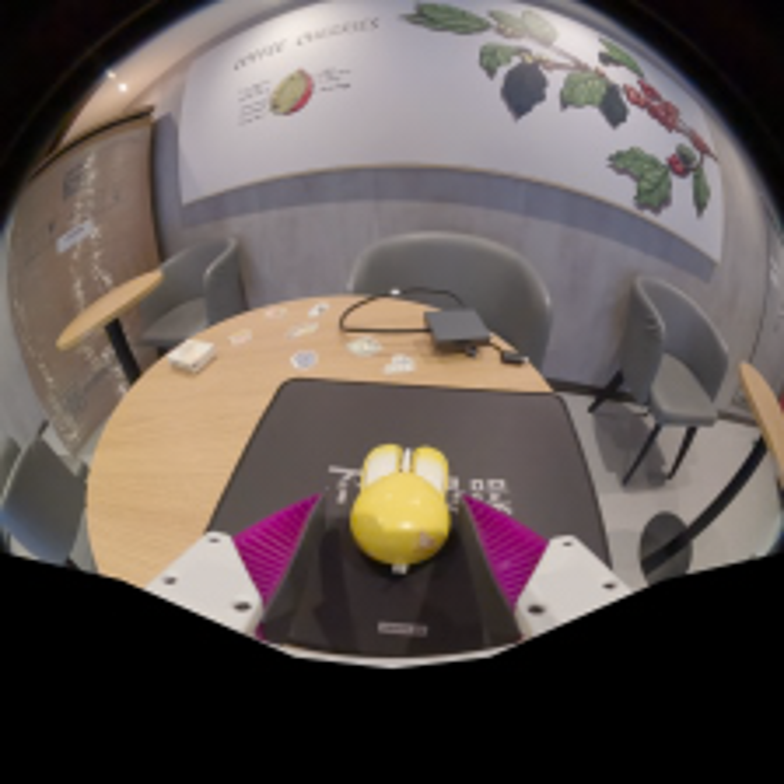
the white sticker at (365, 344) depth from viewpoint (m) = 0.379
